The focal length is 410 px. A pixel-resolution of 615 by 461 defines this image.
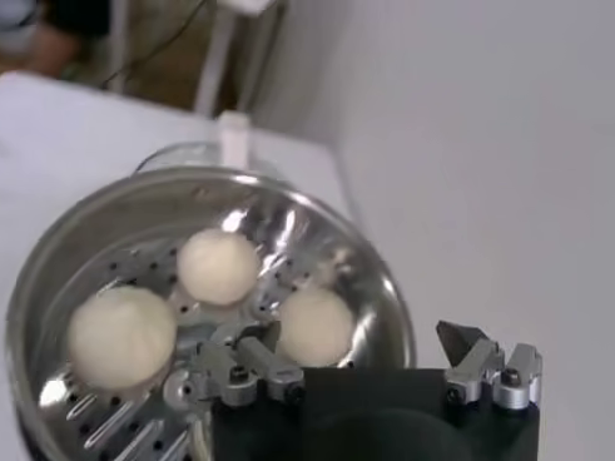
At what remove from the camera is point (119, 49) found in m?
1.53

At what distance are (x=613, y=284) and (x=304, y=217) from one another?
0.29 metres

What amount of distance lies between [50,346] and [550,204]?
0.47 meters

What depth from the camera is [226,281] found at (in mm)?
392

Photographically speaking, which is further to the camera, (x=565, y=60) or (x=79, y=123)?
(x=79, y=123)

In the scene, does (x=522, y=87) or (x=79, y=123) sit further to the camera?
(x=79, y=123)

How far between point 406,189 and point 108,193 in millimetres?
448

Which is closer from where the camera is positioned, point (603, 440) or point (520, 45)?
point (603, 440)

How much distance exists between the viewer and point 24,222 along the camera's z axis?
534 millimetres

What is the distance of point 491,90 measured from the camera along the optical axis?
0.49 meters

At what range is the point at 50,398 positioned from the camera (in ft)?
1.05

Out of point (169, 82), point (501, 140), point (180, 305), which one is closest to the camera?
point (180, 305)

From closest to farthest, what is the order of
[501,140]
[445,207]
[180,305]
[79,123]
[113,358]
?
1. [113,358]
2. [180,305]
3. [501,140]
4. [445,207]
5. [79,123]

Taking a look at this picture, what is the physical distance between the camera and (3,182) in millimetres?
560

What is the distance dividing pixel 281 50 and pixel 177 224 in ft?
3.65

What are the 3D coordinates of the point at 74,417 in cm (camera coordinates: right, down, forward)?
(-17.2, 13.9, 31.7)

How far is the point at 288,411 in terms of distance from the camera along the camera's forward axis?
5.68 inches

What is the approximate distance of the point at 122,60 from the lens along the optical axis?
156.5cm

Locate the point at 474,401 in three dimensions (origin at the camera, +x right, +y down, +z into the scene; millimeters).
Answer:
(62, 64, 147)

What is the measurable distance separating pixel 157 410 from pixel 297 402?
0.23m

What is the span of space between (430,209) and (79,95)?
1.958 ft

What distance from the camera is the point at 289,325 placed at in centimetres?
38.5

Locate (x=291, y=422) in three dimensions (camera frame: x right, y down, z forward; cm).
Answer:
(-0.5, 6.4, 13.8)
